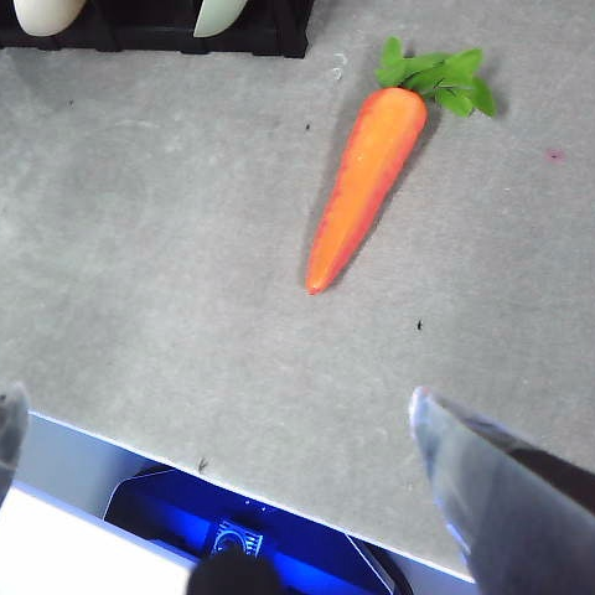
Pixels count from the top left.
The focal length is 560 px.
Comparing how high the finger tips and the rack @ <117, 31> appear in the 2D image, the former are lower.
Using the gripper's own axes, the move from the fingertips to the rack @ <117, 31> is 88 mm to the left, 108 mm up and 400 mm forward.
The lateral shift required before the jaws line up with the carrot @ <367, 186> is 90 mm to the right.
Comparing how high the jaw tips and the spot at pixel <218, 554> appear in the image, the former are higher.
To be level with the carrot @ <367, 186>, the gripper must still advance 236 mm.
